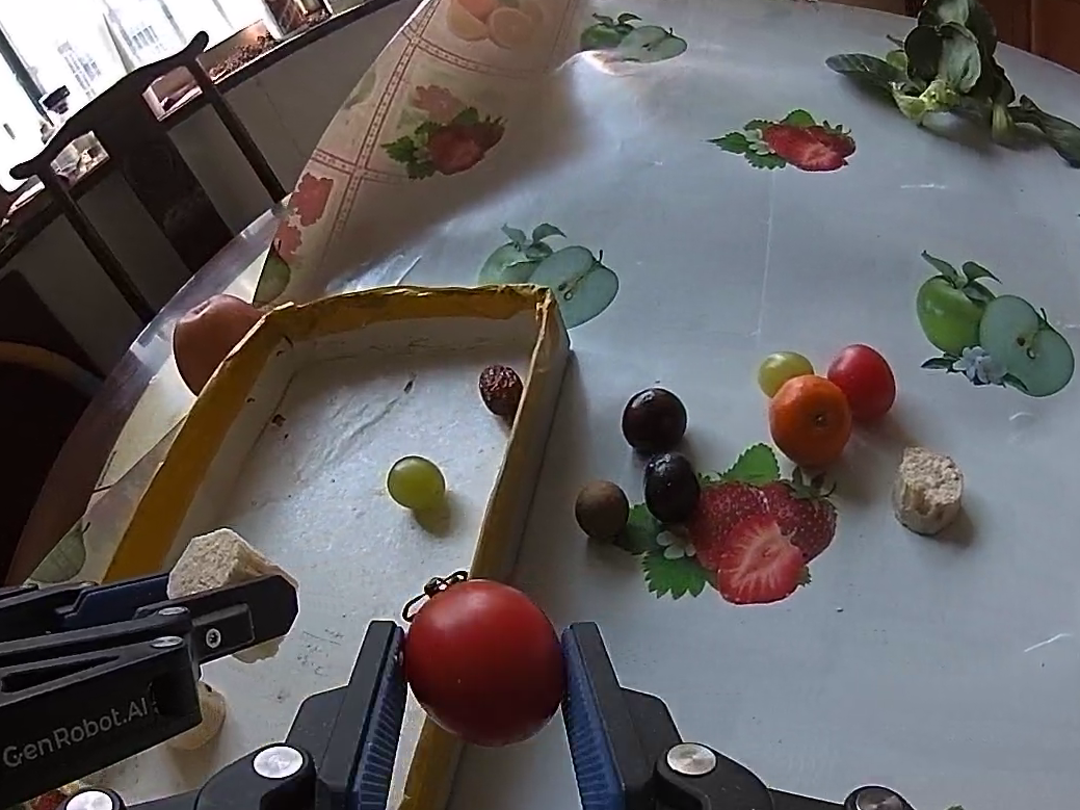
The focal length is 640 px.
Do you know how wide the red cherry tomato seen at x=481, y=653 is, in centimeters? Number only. 2.8
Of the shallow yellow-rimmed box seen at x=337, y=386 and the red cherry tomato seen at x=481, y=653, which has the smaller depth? red cherry tomato
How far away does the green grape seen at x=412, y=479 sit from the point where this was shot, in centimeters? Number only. 28.3
